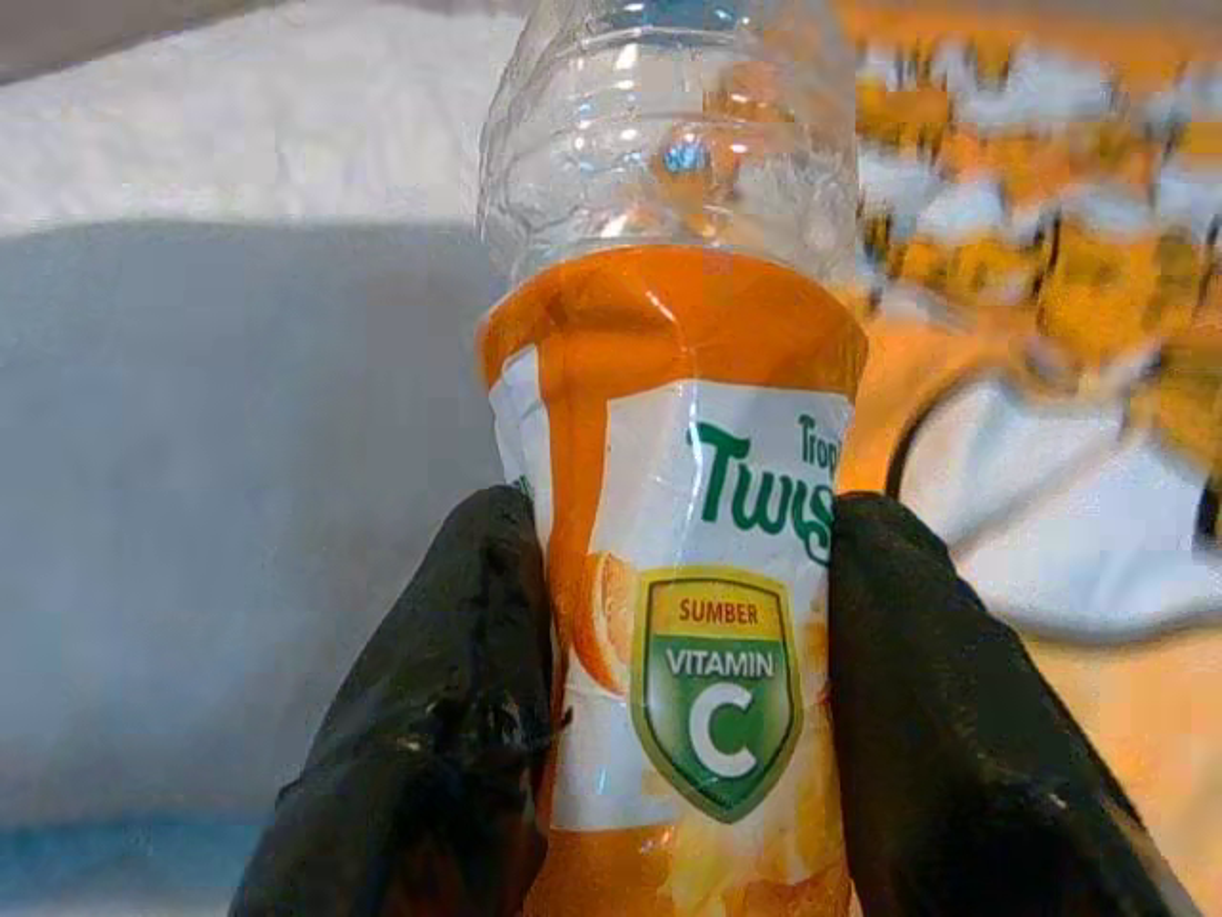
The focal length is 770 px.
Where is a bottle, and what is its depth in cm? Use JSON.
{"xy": [673, 358], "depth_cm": 7.8}
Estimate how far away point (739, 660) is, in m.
0.07
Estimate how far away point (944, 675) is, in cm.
6.5
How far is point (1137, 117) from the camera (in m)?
0.59
